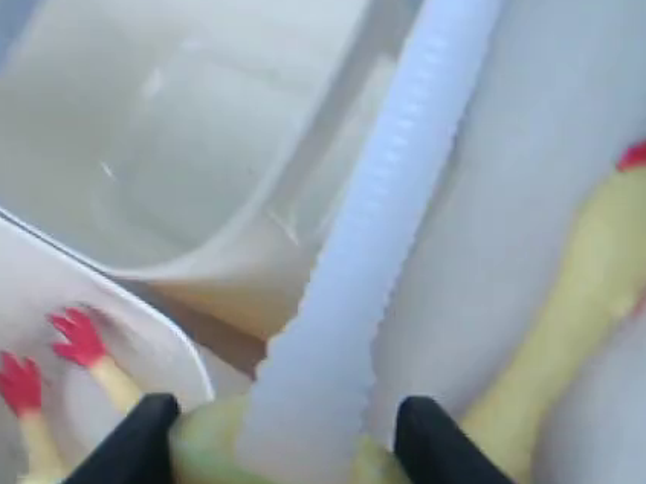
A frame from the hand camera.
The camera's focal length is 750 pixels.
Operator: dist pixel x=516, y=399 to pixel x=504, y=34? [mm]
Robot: Just about 218 millimeters.
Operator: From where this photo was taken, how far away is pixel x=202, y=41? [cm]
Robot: 48.7 centimeters or so.
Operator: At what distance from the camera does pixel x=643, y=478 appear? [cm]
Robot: Around 31.3 centimeters.
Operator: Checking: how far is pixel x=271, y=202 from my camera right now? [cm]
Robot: Maybe 26.5 centimeters.
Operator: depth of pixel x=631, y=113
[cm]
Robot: 37.7 centimeters, roughly.
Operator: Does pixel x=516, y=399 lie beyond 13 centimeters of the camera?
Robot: yes
